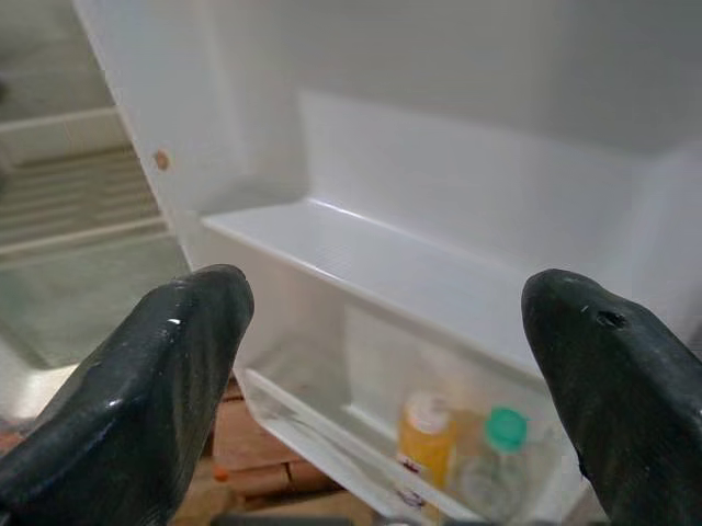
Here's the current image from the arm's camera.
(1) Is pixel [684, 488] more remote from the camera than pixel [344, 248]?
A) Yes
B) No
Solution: B
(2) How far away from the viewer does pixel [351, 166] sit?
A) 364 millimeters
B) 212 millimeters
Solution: A
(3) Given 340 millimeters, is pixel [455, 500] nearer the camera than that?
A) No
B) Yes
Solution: A
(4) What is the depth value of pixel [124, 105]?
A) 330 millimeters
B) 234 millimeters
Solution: A
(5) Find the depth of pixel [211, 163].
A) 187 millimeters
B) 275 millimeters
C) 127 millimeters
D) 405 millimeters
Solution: D
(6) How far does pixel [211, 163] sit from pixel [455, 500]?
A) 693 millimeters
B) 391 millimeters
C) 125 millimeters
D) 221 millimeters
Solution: B
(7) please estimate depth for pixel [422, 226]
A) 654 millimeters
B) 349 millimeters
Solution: B
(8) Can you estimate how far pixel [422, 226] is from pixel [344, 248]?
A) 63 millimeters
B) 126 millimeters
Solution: A
